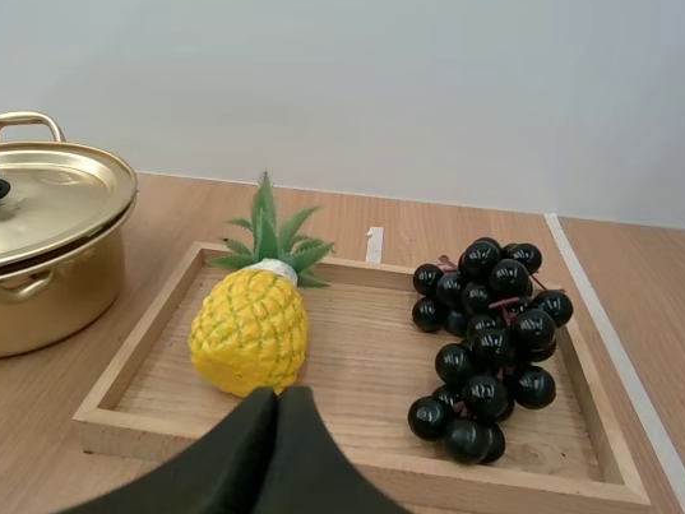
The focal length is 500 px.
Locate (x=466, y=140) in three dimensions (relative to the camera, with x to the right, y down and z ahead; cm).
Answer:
(11.0, -10.3, 44.5)

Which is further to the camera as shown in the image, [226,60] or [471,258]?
[226,60]

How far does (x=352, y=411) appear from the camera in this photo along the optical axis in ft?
0.847

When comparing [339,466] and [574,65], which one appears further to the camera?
[574,65]

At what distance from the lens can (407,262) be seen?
39.3cm

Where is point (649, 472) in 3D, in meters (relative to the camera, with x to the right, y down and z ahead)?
(0.157, 0.110, 0.247)

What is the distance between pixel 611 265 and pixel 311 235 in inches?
9.82

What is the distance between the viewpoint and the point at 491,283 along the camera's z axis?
26.8 centimetres

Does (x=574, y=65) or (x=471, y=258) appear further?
(x=574, y=65)

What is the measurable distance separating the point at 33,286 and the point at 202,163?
25.8 centimetres

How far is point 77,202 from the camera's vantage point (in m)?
0.299

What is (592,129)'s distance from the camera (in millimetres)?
427

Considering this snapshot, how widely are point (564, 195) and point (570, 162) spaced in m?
0.033

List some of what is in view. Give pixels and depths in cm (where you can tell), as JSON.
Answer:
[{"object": "pineapple", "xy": [251, 334], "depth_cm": 22.9}, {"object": "wooden tray", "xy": [360, 467]}]

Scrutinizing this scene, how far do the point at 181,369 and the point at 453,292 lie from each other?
162 millimetres

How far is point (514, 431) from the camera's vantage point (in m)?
0.253

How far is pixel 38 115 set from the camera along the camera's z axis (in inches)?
14.35

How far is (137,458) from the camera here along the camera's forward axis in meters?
0.236
